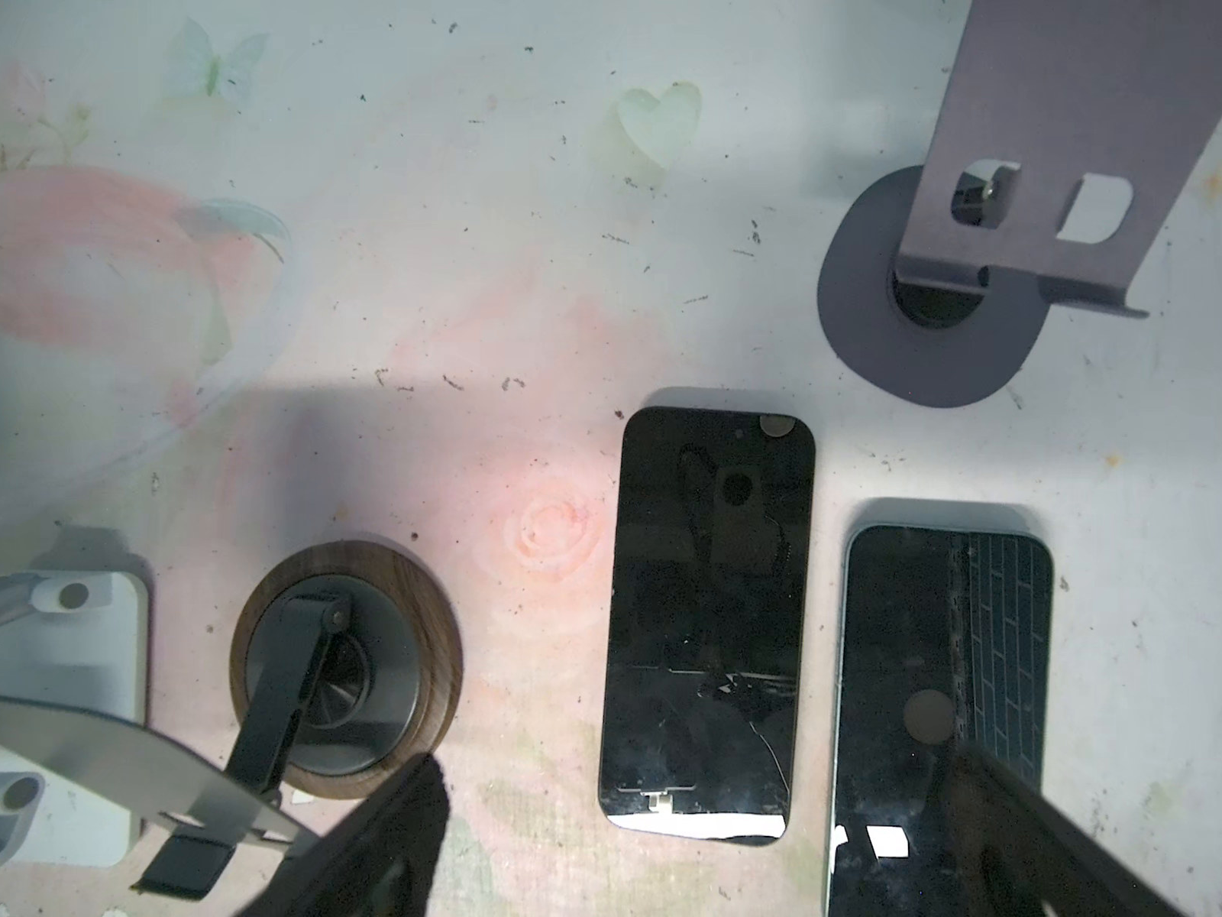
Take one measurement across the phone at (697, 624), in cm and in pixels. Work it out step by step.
Real size ≈ 7.1 cm
Opposite edges: (610, 618), (801, 632)
Size in pixels = √((801 − 610)² + (632 − 618)²) = 192 px
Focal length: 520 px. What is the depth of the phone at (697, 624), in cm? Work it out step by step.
Depth = focal length × real size / size in pixels = 520 × 7.1 / 192 = 19.2 cm
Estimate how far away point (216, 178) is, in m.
0.22
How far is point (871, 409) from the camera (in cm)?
19.8
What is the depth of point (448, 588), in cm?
20.8
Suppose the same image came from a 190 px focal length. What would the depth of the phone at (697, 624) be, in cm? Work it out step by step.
Depth = focal length × real size / size in pixels = 190 × 7.1 / 192 = 7.0 cm
